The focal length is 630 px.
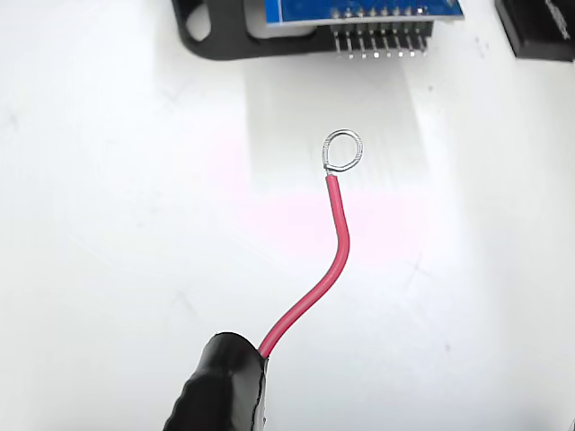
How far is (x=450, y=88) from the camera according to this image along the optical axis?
0.333 m

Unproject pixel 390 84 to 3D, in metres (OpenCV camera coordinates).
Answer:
(0.048, -0.074, 0.334)

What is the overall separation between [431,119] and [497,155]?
0.133 ft

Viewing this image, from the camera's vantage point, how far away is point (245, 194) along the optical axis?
30.4 cm

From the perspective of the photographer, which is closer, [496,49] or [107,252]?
[107,252]

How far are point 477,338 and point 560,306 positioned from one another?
4.7cm

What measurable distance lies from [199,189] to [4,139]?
5.21 inches

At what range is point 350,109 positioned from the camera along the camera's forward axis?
1.072ft

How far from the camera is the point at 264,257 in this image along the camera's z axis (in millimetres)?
289

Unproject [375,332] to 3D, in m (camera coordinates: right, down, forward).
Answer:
(0.031, 0.051, 0.271)

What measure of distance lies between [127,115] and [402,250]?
6.57 inches

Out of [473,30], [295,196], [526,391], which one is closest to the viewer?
[526,391]

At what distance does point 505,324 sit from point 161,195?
17.9 centimetres

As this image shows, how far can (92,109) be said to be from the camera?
0.332 metres

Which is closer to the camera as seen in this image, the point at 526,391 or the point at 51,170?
the point at 526,391

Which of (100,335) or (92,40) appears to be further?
(92,40)

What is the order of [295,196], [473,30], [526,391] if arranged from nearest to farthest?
[526,391] → [295,196] → [473,30]

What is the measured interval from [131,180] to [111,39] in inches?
4.30

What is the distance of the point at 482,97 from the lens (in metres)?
0.330

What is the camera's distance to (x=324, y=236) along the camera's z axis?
29.3 cm

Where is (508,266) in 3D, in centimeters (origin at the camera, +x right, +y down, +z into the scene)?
(9.9, 2.3, 28.4)

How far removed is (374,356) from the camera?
266 millimetres

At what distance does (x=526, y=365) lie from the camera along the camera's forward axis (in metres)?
0.261
